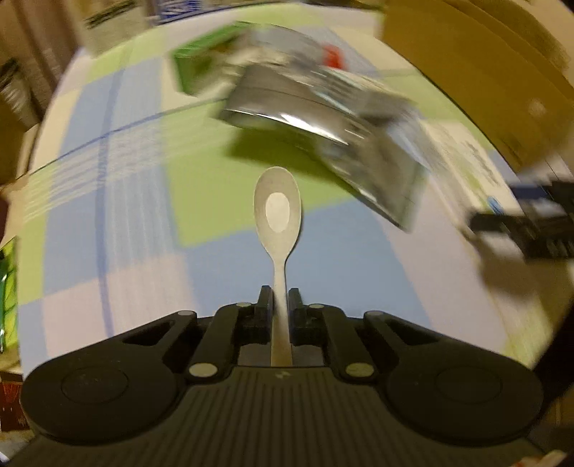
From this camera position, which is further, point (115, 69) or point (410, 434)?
point (115, 69)

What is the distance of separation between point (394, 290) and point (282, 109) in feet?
0.505

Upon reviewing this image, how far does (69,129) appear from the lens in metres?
0.262

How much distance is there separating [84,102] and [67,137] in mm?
76

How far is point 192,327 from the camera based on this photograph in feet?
0.287

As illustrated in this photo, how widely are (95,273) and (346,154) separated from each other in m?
0.219

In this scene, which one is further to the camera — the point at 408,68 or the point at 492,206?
the point at 408,68

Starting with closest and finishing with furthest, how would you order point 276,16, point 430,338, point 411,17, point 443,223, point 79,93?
point 430,338 < point 443,223 < point 411,17 < point 79,93 < point 276,16

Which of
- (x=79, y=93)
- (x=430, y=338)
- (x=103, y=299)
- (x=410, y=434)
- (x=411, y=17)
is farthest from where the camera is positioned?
(x=79, y=93)

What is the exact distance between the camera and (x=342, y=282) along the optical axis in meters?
0.183

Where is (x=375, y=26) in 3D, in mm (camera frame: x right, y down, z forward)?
(193, -419, 415)

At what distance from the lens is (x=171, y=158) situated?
236 millimetres

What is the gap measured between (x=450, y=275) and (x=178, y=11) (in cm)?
61.9

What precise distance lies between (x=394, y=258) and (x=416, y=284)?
27 mm

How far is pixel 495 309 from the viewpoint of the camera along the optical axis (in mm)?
169

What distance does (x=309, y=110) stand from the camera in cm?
18.5

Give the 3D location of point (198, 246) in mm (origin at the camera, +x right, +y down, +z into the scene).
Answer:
(-62, 13, 195)

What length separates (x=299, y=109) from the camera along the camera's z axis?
0.601 feet

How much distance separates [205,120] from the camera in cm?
26.1

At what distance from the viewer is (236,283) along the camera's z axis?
7.17 inches

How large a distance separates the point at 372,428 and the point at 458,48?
38.6 centimetres

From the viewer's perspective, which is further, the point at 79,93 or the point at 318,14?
the point at 318,14

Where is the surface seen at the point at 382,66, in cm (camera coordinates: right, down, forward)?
(15.1, -24.3, 32.9)
